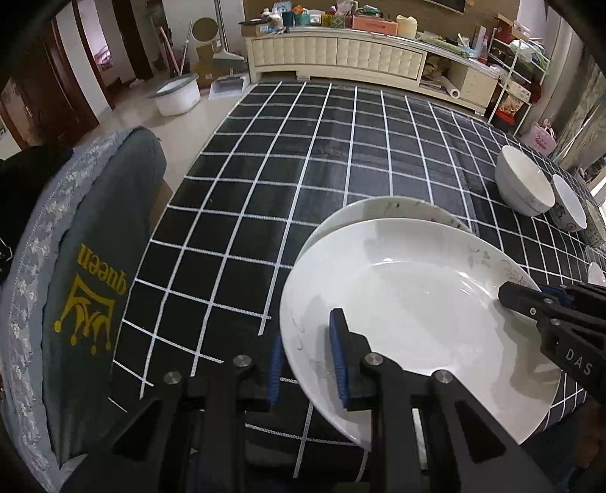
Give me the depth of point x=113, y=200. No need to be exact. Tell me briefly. 13 inches from the camera.
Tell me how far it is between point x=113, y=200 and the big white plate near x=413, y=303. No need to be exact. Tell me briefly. About 20 inches apart.
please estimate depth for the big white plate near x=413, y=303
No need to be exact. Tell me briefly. 6 inches or so.
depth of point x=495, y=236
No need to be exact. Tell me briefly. It's about 8 inches away.
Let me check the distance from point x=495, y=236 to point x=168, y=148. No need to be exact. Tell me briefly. I get 52 inches.
